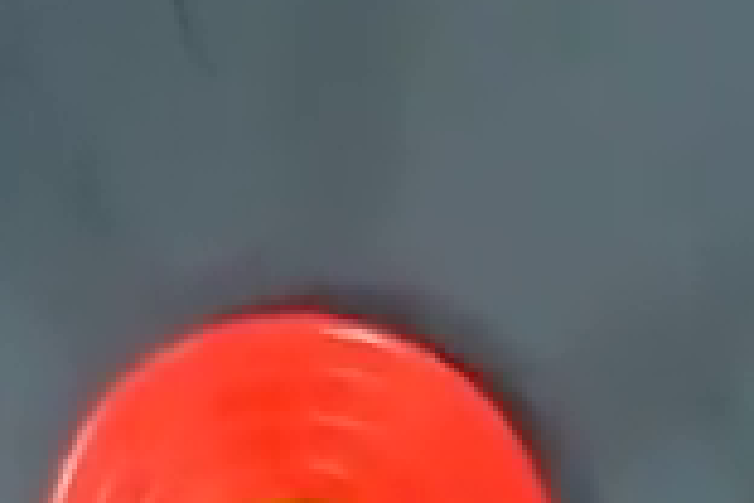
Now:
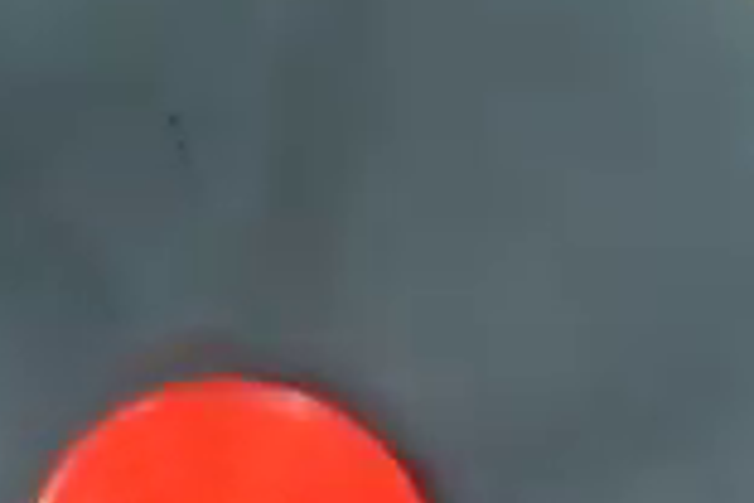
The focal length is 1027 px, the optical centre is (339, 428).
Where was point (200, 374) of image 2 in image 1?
[233, 301]
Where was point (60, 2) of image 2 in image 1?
out of view
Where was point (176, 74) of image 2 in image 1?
out of view
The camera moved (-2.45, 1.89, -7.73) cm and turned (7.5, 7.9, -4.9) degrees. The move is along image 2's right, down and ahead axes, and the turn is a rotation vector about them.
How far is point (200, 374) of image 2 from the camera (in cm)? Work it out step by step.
Same point in image 1: (233, 301)
Lens distortion: small
With the camera's turn undone = (233, 301) rotated by (-7.5, -7.9, 4.9) degrees = (94, 420)
Shift in x = 94 - 200 = -106 px
Pixels from centre = 94 - 339 = -245 px
Depth = (focal length * move right - pixels from centre * move ahead) / shift = (1027 * (-2.45) - (-245) * (-7.73)) / (-106) = (-2516.15 - 1893.85) / (-106) = -4410 / (-106) = 41.6 cm
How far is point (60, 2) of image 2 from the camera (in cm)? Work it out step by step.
Same point in image 1: out of view, so can't triangulate
Depth: about 42.7 cm
